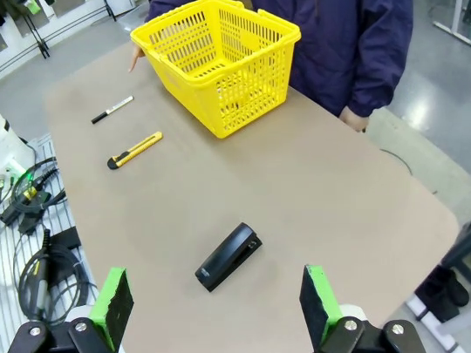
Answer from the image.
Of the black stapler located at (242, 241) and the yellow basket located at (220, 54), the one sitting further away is the yellow basket.
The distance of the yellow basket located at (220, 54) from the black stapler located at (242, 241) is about 58.6 centimetres.
